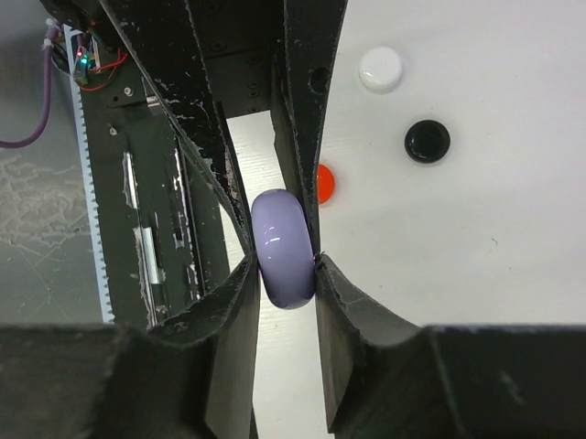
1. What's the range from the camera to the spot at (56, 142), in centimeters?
Approximately 46 centimeters.
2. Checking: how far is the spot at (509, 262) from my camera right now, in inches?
Approximately 16 inches.
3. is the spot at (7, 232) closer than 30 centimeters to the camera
No.
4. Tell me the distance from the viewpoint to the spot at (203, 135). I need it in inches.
Approximately 5 inches.
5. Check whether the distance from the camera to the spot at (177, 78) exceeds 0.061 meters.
Yes.
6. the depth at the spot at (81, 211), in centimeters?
Approximately 45 centimeters.
